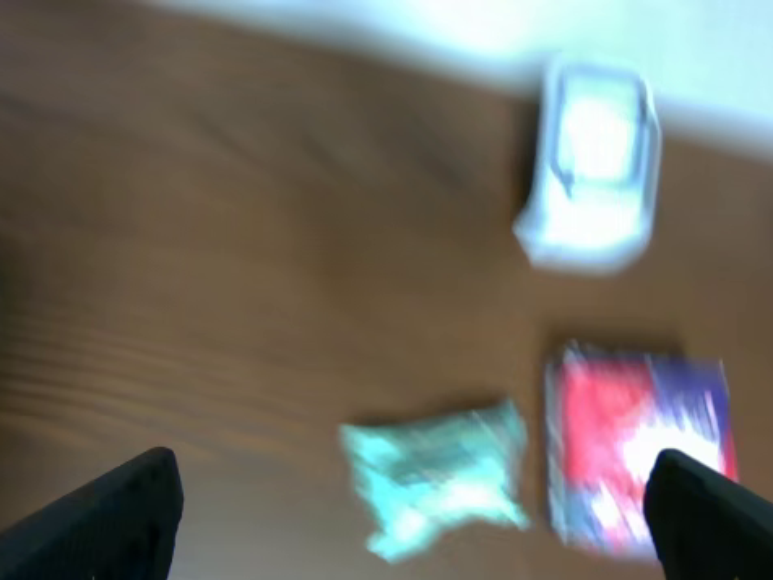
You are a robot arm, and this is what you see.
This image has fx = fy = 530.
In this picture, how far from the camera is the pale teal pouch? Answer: 34 cm
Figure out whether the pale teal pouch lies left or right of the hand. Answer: Right
